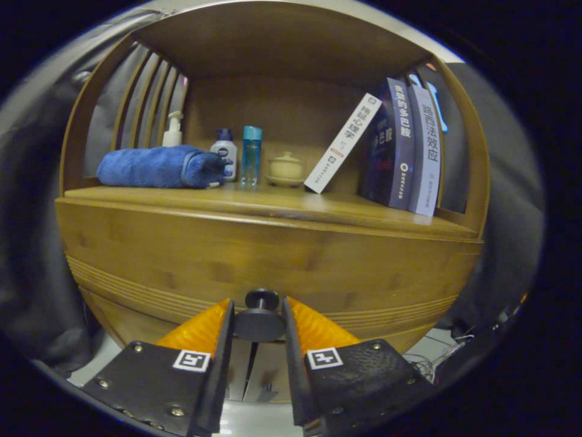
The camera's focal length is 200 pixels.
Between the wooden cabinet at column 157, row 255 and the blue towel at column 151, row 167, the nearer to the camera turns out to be the wooden cabinet.
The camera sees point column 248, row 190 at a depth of 26.1 cm.
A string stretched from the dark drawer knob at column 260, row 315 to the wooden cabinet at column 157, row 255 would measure 10.2 cm.
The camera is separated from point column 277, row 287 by 14.9 cm.
